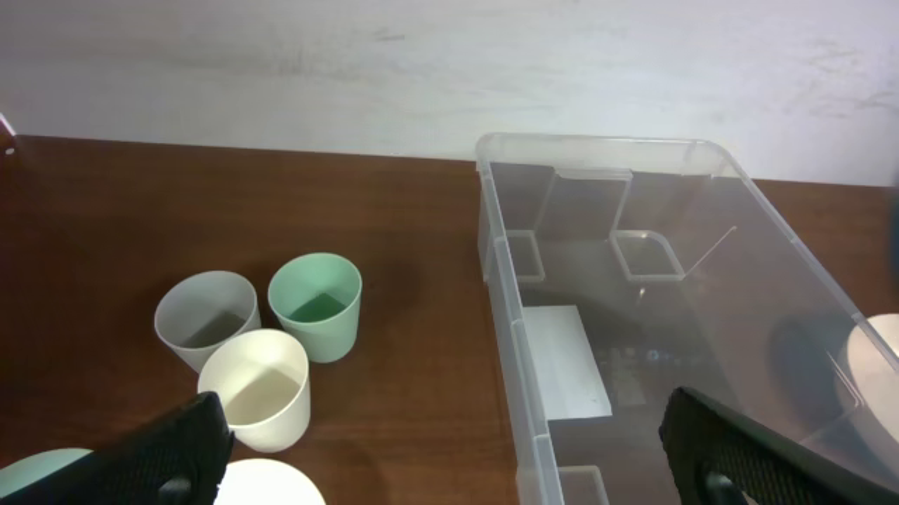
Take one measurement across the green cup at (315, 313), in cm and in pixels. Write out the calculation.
Actual size ≈ 9.7 cm
Edges: (315, 253), (315, 361)
Apparent size = 361 − 253 = 108 px
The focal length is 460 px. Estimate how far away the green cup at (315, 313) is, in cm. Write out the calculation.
Depth = focal length × actual size ÷ apparent size = 460 × 9.7 ÷ 108 = 41.3 cm
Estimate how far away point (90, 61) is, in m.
0.553
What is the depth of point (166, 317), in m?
0.363
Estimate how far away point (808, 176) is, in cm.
69.7
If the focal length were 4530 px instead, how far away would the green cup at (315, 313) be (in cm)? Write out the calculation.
Depth = focal length × actual size ÷ apparent size = 4530 × 9.7 ÷ 108 = 406.9 cm
